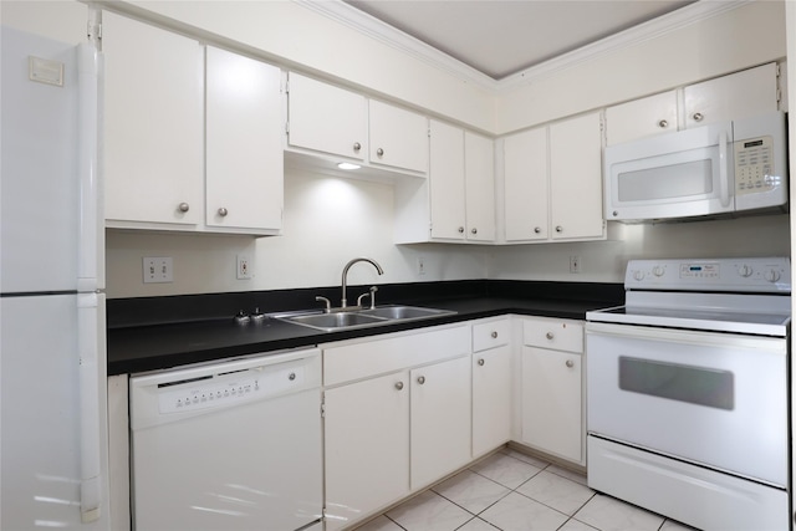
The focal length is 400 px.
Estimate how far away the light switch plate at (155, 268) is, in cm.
172.7
